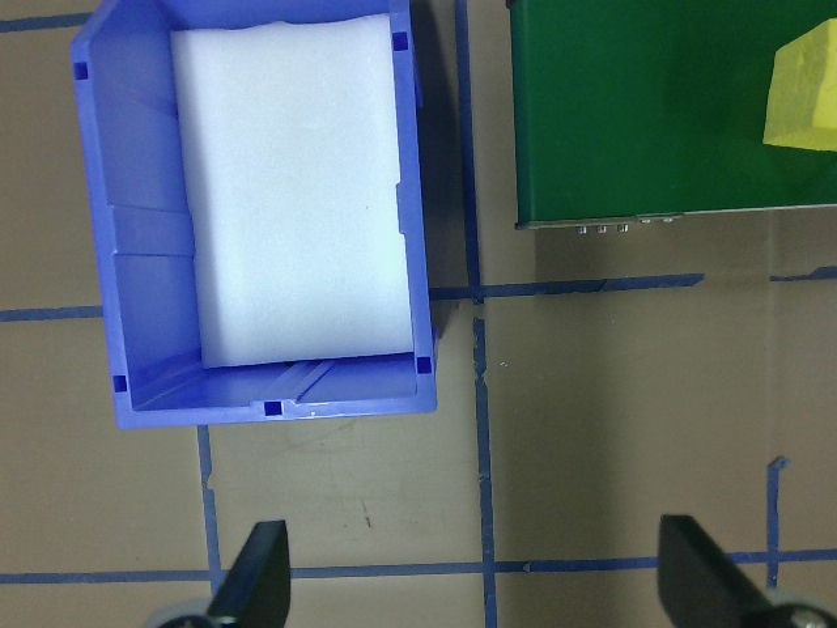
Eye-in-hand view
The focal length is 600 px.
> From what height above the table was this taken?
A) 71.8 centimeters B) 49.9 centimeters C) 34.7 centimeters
B
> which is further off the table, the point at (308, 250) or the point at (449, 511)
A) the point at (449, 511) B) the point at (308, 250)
B
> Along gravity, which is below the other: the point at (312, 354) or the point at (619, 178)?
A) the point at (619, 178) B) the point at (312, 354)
B
